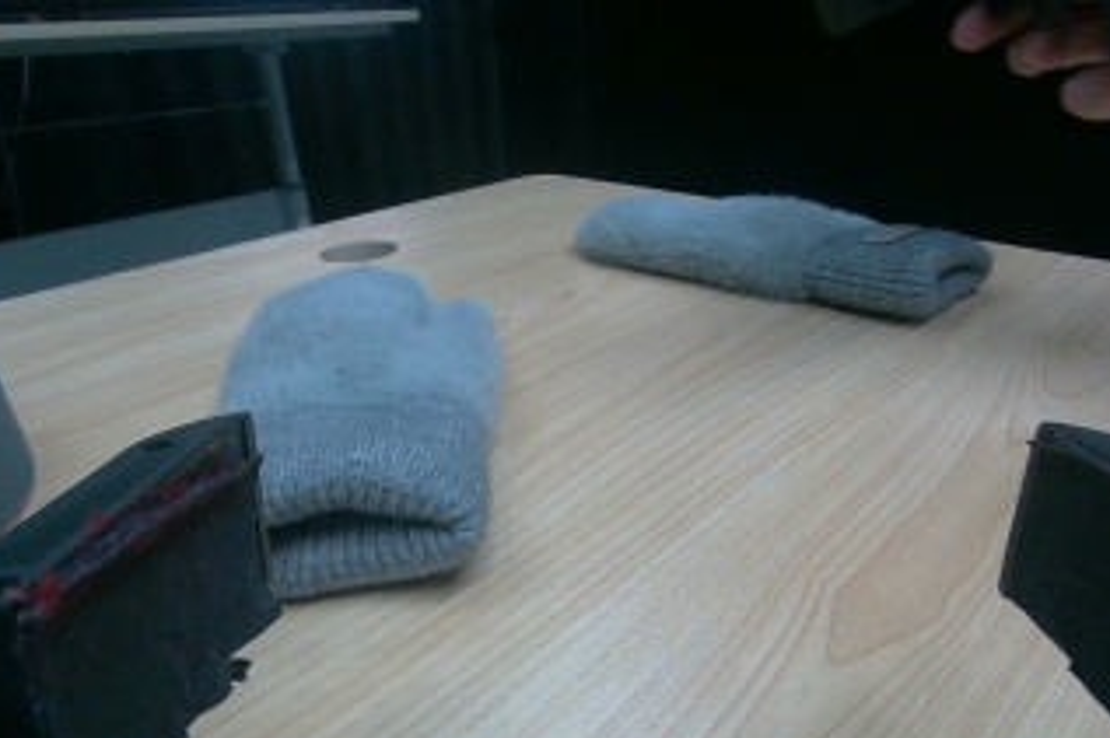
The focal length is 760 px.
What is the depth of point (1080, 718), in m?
0.16
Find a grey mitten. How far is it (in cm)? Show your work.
Position in the image: (782, 250)
Edge pixels: (585, 220), (980, 278)
Apparent size = √((980 − 585)² + (278 − 220)²) = 399 px
Physical size ≈ 21.0 cm
Distance from the camera = focal length × physical size ÷ apparent size = 760 × 21.0 ÷ 399 = 40.0 cm
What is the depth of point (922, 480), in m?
0.24
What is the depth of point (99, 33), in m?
1.03
